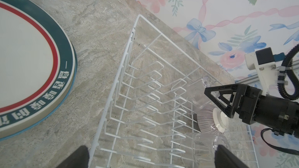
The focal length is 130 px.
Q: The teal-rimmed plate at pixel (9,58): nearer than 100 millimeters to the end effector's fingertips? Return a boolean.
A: false
